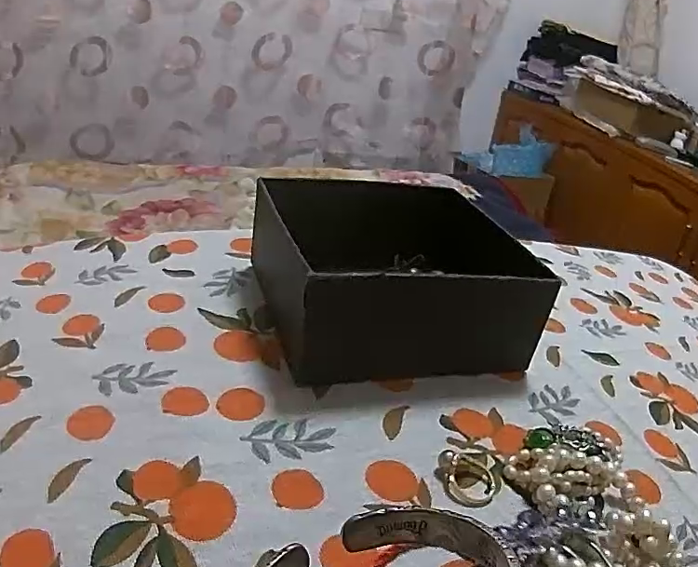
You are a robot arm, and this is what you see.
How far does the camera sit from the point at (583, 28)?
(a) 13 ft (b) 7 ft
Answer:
(b) 7 ft
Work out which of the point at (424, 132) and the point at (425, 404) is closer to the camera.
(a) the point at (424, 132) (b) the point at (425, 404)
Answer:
(b) the point at (425, 404)
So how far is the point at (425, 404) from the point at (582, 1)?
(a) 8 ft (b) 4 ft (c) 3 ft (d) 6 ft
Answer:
(a) 8 ft
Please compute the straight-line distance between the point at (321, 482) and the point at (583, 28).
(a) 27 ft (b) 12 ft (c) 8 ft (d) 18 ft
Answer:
(c) 8 ft
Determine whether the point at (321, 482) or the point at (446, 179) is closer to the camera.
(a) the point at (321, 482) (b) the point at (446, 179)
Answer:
(a) the point at (321, 482)
